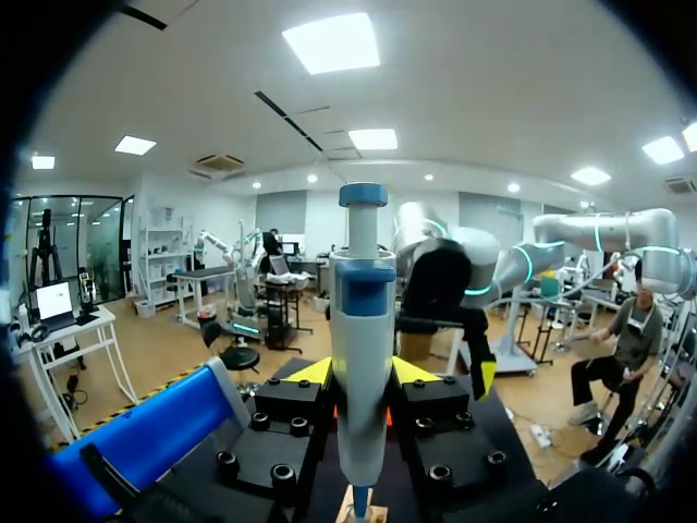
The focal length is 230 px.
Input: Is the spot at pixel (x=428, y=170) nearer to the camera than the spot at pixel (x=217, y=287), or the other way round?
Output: the spot at pixel (x=428, y=170)
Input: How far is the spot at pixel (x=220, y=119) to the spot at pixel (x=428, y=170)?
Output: 3.34 meters
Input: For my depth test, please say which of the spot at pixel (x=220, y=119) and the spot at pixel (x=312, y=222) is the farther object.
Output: the spot at pixel (x=312, y=222)
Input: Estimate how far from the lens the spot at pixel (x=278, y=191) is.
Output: 5.47 meters
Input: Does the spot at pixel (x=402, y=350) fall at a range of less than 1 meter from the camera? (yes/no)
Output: no
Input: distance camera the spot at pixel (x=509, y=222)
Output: 4.23 meters
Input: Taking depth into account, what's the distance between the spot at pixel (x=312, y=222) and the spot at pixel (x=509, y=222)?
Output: 4.64 meters
